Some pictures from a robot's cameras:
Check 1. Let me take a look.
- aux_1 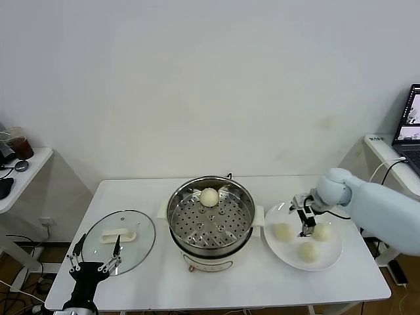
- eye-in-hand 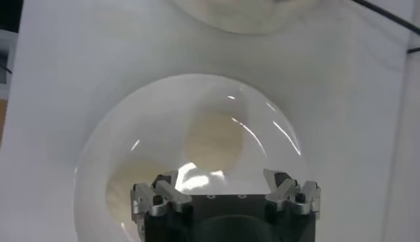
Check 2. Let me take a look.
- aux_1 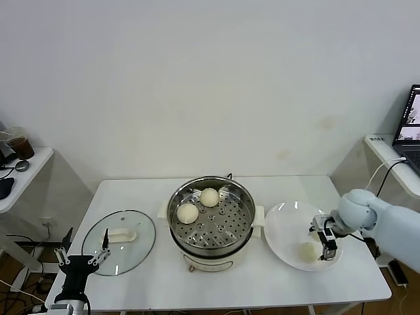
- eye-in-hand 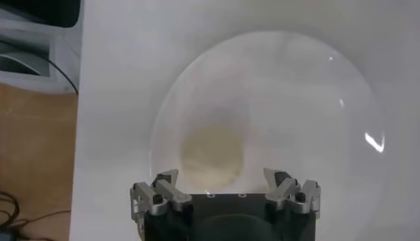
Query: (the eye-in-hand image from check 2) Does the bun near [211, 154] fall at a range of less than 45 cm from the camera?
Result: Yes.
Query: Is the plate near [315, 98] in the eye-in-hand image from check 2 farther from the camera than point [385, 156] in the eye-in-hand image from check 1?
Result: No.
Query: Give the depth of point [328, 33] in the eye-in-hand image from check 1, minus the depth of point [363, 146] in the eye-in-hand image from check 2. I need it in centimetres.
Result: 4.9
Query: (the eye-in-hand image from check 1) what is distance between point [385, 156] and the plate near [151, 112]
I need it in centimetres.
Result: 39.8
